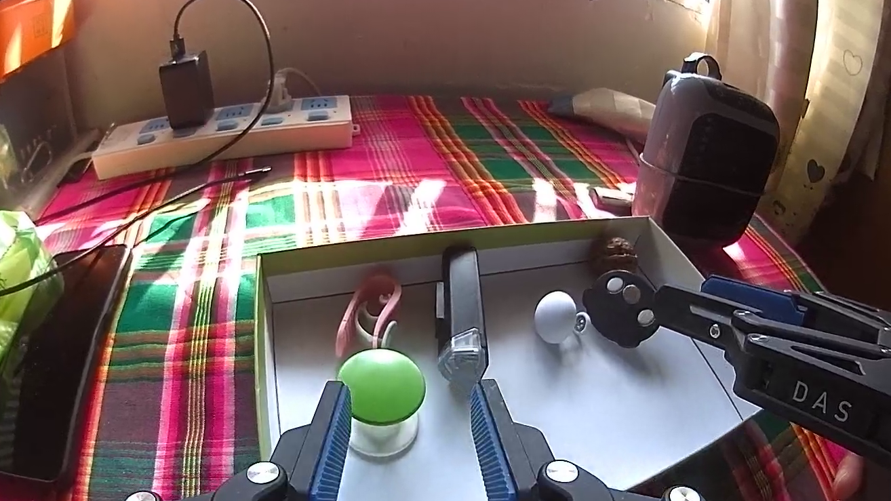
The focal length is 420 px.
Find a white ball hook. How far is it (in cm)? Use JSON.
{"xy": [557, 314], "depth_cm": 19.8}
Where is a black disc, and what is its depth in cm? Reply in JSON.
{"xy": [617, 310], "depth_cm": 21.0}
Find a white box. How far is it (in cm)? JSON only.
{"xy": [614, 407], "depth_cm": 18.4}
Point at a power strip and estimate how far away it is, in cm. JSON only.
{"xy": [221, 137], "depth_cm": 32.0}
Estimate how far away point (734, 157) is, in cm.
22.3
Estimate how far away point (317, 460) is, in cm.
8.3
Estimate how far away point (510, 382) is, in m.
0.192
